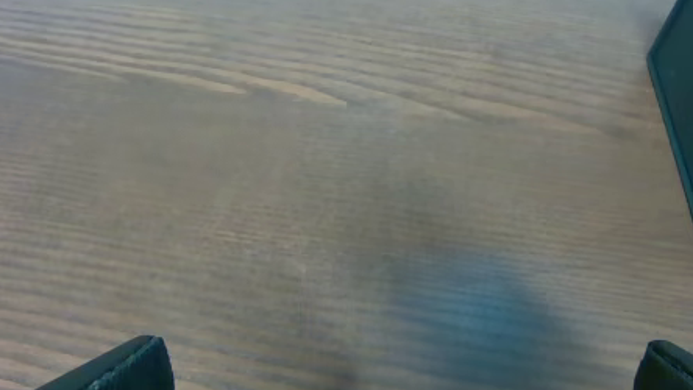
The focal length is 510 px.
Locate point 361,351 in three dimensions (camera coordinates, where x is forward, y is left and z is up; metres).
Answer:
(0.217, -0.007, -0.067)

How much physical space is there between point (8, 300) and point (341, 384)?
15.0cm

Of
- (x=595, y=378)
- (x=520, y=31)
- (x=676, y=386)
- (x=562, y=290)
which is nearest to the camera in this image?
(x=676, y=386)

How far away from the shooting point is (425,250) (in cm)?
24.7

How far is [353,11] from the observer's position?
0.376 metres

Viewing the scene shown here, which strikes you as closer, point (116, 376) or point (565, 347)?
point (116, 376)

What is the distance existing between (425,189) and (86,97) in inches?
8.21

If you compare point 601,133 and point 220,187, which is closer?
point 220,187

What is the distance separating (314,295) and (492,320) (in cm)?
8.1

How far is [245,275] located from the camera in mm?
241

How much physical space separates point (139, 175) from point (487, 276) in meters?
0.187

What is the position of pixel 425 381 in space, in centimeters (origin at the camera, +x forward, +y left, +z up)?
(20.8, -3.3, -7.7)

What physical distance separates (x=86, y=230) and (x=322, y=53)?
17.9 centimetres

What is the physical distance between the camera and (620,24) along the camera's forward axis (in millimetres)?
372

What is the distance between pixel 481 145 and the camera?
29.1cm

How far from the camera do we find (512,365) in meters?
0.211

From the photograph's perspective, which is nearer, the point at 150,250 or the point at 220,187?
the point at 150,250

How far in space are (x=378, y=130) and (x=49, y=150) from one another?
0.589 feet

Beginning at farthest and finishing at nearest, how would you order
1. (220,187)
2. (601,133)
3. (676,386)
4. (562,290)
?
(601,133) → (220,187) → (562,290) → (676,386)

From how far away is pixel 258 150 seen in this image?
28.9 cm

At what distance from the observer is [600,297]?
0.755 feet

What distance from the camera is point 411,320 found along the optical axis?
8.86 inches

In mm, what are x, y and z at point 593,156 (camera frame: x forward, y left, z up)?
(286, -146, 23)
